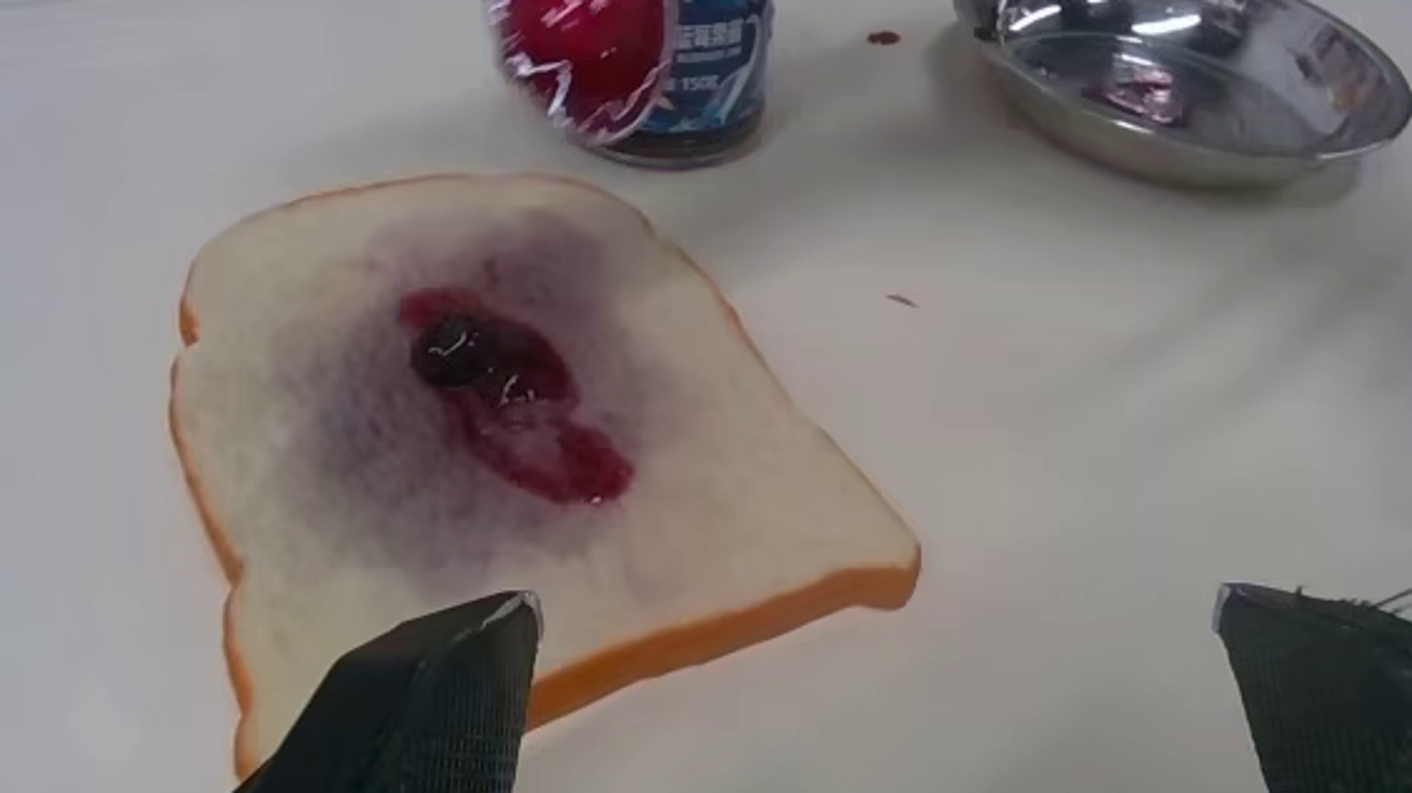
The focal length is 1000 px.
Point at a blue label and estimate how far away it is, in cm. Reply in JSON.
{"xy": [717, 48], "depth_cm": 24.2}
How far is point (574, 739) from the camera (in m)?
0.153
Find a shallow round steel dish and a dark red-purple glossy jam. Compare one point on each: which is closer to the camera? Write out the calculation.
Shallow round steel dish: pixel (1185, 56), depth ≈ 34.5 cm
Dark red-purple glossy jam: pixel (506, 391), depth ≈ 18.3 cm
Comparison: 18.3 < 34.5
Closer: dark red-purple glossy jam
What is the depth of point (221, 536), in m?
0.155
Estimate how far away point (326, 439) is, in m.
0.170
